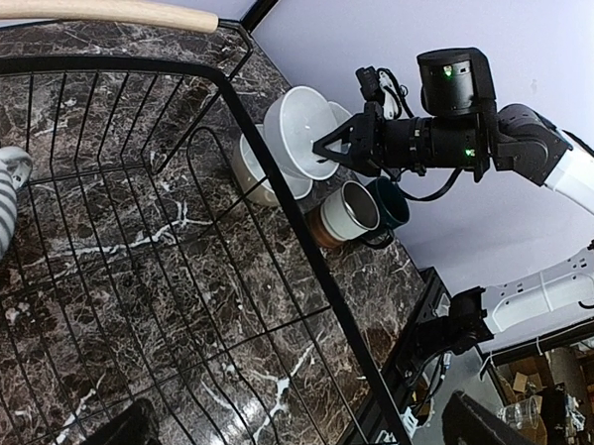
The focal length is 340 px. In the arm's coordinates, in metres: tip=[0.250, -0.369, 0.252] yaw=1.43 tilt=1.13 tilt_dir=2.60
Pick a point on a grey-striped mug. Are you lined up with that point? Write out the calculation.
Grey-striped mug: pixel (8, 164)
Going straight down, the gripper lands at: (127, 414)
Offset right in the image ~ -0.152 m
Offset up in the image ~ 0.141 m
Image right, in the arm's axes = (cos(yaw), sin(yaw)) = (cos(1.43), sin(1.43)) = (0.140, 0.990)
Image up, in the arm's axes = (-sin(yaw), cos(yaw)) = (-0.990, 0.140)
Move = offset right * image right + offset up * image up = -0.152 * (0.140, 0.990) + 0.141 * (-0.990, 0.140) = (-0.161, -0.131) m
Goal = tip + move = (0.250, -0.369) + (-0.161, -0.131) = (0.089, -0.500) m
Distance to move = sqrt((-0.161)**2 + (-0.131)**2) = 0.208 m
Lined up (within 0.02 m)? 0.208 >= 0.02, so no
